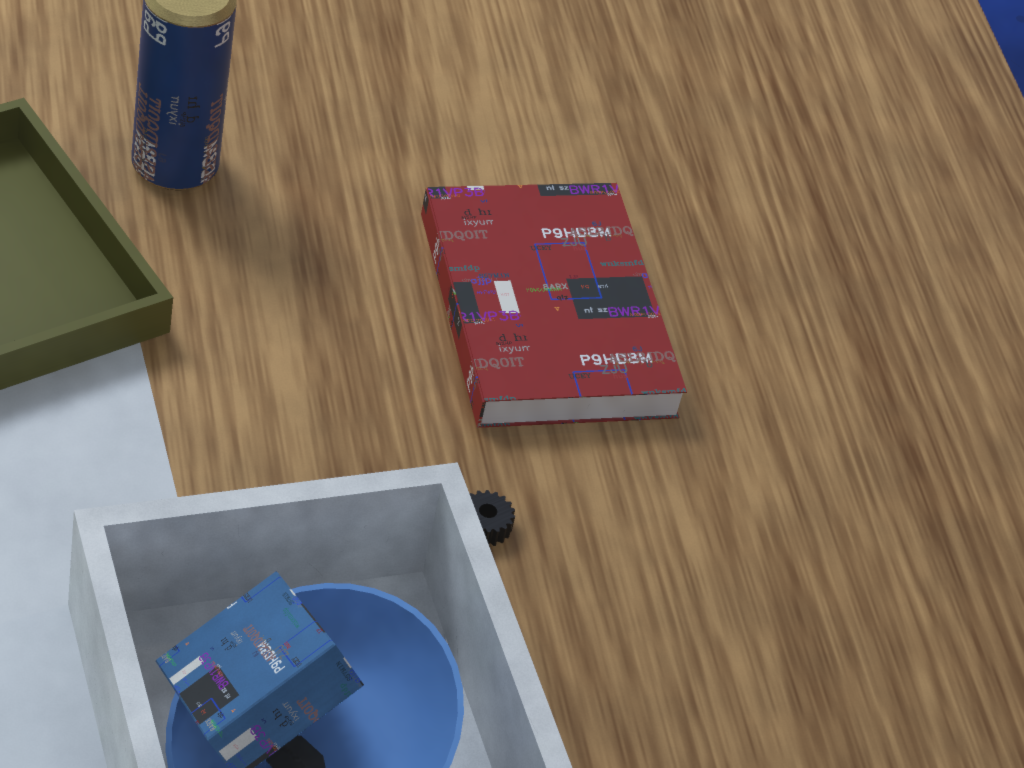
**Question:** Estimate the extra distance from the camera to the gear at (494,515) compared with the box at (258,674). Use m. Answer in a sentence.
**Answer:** Along the optical axis, the gear at (494,515) is offset behind the box at (258,674) by 0.22m.

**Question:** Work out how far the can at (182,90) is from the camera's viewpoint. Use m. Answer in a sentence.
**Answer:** Along the camera's viewing axis, the can at (182,90) is 1.53m out.

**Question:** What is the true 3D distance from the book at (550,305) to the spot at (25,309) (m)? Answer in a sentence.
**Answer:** The real-world distance between the book at (550,305) and the spot at (25,309) is approximately 0.30m.

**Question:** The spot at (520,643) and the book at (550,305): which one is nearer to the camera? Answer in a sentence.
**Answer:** Looking at the spot at (520,643) and the book at (550,305), what sits nearer the lens is the spot at (520,643).

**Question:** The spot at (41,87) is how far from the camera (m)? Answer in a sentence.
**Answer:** From the viewpoint of this photo, the spot at (41,87) is 1.63m away.

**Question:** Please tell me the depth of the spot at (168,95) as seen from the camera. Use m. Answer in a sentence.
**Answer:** In this image, the depth of the spot at (168,95) is roughly 1.53m.

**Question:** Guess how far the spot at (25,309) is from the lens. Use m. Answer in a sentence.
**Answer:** The spot at (25,309) appears at a camera distance of 1.50m.

